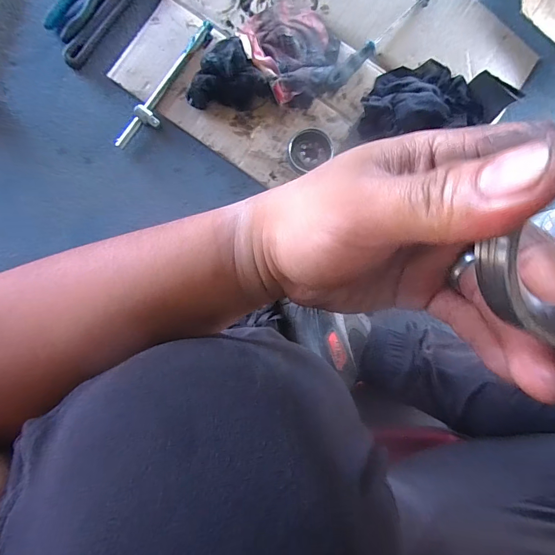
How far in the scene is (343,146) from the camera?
57.9 centimetres

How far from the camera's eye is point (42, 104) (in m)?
0.586

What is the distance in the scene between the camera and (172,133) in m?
0.583

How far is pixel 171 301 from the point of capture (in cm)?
17.0

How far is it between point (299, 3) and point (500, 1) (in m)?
0.324

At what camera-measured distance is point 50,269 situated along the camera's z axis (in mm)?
177

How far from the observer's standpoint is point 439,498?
37.4 cm

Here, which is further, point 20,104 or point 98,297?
point 20,104

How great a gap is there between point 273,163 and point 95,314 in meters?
0.467

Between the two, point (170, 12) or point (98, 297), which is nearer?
point (98, 297)

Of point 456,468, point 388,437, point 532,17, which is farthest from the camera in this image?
point 532,17

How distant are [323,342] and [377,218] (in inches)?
15.46

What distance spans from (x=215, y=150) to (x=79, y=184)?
0.227 m

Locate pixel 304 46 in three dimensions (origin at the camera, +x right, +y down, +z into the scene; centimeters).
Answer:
(4.4, -37.1, 57.3)

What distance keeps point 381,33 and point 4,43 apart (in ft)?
2.005

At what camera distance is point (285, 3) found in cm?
57.9

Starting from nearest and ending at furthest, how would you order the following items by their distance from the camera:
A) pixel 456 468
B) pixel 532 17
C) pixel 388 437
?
pixel 456 468 < pixel 388 437 < pixel 532 17

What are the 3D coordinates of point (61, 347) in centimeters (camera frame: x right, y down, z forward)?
(-10.0, 3.2, 16.5)

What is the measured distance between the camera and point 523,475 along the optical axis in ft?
1.323

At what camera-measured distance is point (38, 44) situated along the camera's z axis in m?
0.578

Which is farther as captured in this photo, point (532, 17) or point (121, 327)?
point (532, 17)

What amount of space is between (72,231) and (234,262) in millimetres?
526

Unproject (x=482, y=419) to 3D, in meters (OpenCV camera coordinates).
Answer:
(0.279, 0.194, 0.484)
